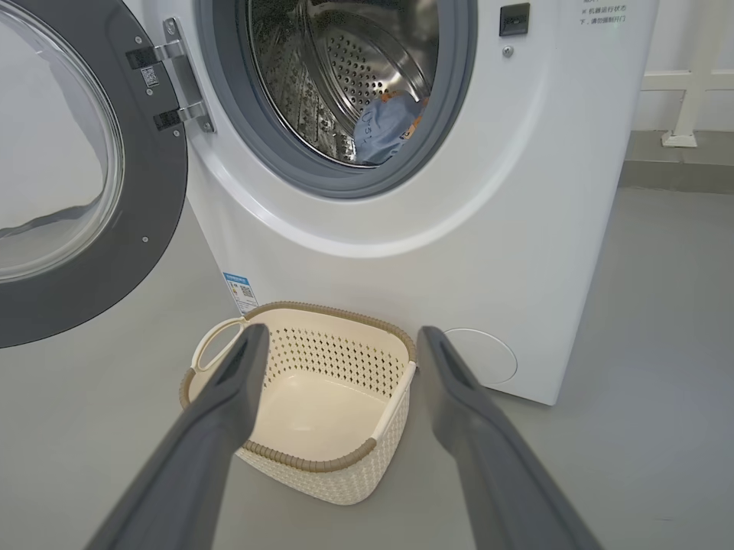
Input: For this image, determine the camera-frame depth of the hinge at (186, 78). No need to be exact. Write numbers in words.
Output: Forty-five centimetres
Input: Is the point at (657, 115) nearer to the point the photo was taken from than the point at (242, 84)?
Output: No
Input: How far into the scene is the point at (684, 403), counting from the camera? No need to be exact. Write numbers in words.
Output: Forty-nine centimetres
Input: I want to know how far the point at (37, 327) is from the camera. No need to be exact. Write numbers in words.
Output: Forty centimetres
